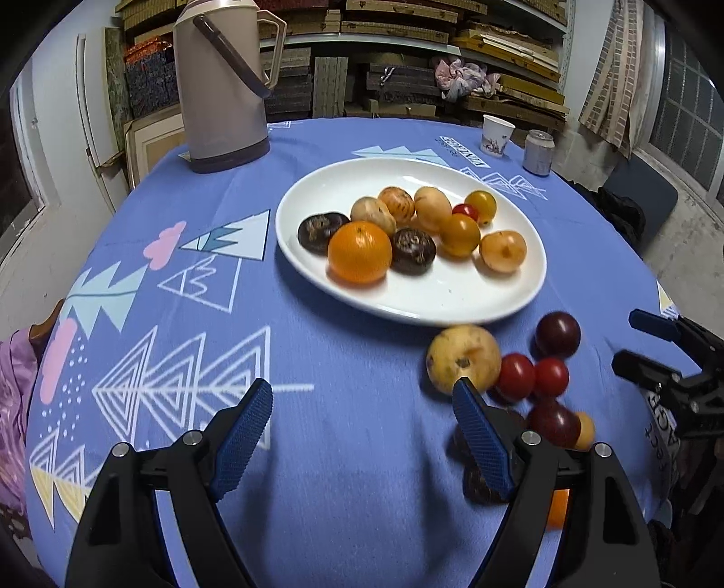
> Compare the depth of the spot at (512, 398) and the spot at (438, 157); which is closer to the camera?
The spot at (512, 398)
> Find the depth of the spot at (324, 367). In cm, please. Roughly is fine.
18 centimetres
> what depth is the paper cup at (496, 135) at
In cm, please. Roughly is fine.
45 centimetres
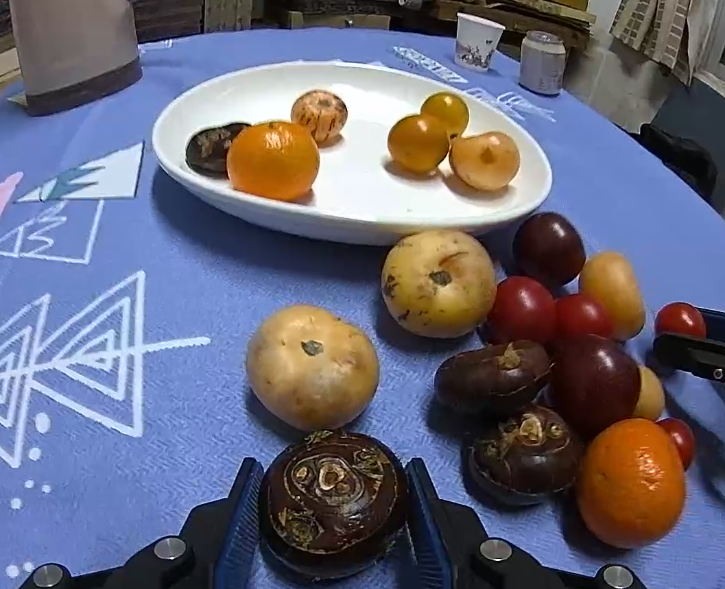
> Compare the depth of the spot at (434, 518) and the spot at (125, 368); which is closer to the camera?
The spot at (434, 518)
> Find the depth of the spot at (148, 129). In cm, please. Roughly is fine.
31 centimetres
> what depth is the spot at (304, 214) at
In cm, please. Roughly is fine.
17 centimetres
